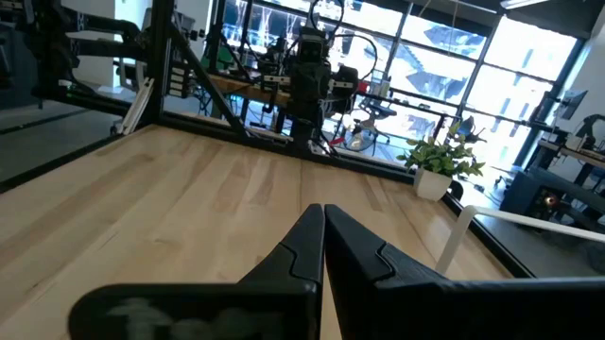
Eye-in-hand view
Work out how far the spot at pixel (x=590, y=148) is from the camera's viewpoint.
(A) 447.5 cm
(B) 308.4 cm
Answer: B
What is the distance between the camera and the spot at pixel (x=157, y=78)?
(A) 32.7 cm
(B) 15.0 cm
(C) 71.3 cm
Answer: C
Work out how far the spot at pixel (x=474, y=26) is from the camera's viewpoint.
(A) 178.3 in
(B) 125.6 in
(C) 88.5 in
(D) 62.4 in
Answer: A
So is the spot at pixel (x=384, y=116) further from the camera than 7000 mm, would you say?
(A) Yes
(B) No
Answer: B
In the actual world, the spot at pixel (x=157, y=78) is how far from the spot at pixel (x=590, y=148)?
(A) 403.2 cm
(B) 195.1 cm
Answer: A
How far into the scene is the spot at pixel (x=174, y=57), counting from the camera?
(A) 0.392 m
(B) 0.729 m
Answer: B
